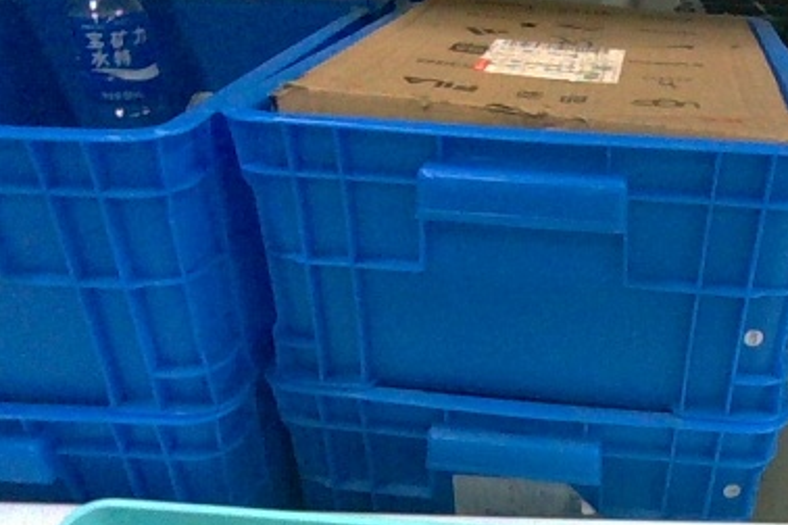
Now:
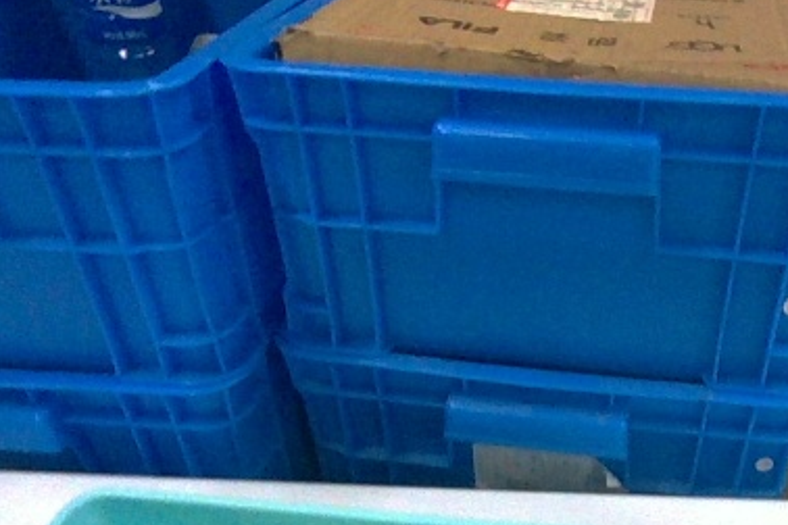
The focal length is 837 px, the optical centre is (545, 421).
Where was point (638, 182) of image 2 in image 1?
[608, 221]
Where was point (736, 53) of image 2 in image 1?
[696, 109]
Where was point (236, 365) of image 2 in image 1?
[227, 397]
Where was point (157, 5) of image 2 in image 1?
[154, 68]
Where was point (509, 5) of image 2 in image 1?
[487, 67]
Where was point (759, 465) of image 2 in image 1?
[727, 492]
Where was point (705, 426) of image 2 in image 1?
[674, 453]
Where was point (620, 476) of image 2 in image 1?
[594, 503]
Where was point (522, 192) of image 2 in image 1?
[500, 232]
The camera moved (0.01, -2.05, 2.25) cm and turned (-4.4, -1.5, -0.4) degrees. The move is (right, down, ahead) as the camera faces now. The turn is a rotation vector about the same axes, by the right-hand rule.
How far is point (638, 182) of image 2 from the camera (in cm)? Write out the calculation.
Match in image 1: (608, 221)
Lens distortion: small
With the camera's turn undone = (608, 221) rotated by (4.4, 1.5, 0.4) degrees = (633, 152)
Parallax in y = 152 - 182 = -30 px
Pixels from centre = 152 - 421 = -269 px
Depth = (focal length · move down - pixels from centre · move ahead) / parallax = (837 · (-2.05) - (-269) · 2.25) / (-30) = (-1715.85 - (-605.25)) / (-30) = -1110.6 / (-30) = 37.0 cm
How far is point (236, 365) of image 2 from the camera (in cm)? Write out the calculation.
Match in image 1: (227, 397)
Lens distortion: small
With the camera's turn undone = (227, 397) rotated by (4.4, 1.5, 0.4) degrees = (251, 331)
Parallax in y = 331 - 365 = -34 px
Pixels from centre = 331 - 421 = -90 px
Depth = (focal length · move down - pixels from centre · move ahead) / parallax = (837 · (-2.05) - (-90) · 2.25) / (-34) = (-1715.85 - (-202.5)) / (-34) = -1513.35 / (-34) = 44.5 cm
